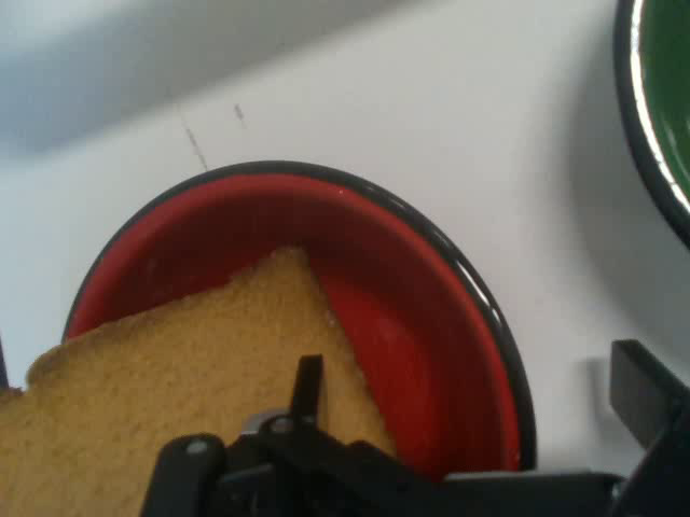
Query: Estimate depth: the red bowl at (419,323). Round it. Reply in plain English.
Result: I'd say 22 cm.
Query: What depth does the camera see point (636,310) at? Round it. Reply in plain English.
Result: That's 21 cm.
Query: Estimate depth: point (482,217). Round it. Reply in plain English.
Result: Its depth is about 23 cm.
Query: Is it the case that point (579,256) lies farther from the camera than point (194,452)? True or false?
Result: true
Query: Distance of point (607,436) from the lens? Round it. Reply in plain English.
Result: That's 21 cm.
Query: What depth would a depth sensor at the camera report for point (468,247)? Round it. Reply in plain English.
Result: Somewhere near 23 cm.
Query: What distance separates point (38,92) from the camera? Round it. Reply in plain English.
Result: 29 cm from the camera.
